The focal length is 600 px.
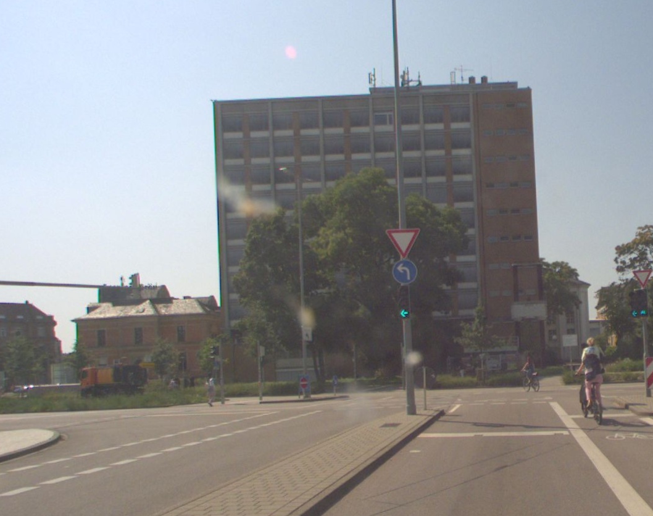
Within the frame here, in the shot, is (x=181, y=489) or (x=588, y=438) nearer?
(x=181, y=489)

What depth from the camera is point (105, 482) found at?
30.0 ft

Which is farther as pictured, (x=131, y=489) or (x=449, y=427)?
(x=449, y=427)

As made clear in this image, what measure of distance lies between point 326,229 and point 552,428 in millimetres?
46652

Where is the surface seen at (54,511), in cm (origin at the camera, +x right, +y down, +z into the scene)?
(-278, 272, 725)

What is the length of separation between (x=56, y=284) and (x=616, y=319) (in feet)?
204

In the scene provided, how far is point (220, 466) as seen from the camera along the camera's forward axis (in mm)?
9557

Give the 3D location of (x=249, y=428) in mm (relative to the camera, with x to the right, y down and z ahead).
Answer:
(-1802, 4245, 15836)

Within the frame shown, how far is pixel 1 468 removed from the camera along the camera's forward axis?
12.4 metres

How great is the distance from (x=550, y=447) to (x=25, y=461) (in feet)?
33.1

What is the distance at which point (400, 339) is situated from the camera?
5414 centimetres

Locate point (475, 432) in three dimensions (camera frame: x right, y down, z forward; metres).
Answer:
(2.82, 3.30, 11.01)

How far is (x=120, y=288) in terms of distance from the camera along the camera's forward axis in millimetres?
30974

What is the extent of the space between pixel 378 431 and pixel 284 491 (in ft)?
17.2

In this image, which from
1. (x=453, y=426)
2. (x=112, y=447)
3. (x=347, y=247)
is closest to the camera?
(x=453, y=426)

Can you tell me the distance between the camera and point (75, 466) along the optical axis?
37.4 feet

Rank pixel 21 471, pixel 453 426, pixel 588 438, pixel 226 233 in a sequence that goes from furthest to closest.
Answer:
pixel 226 233
pixel 453 426
pixel 21 471
pixel 588 438

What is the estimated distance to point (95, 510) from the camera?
7.14 m

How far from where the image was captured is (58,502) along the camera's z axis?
8021 mm

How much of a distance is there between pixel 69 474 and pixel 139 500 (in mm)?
3423

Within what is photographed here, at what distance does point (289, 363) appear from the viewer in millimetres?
71390

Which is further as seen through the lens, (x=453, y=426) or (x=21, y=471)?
(x=453, y=426)

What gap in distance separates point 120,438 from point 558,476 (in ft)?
41.1
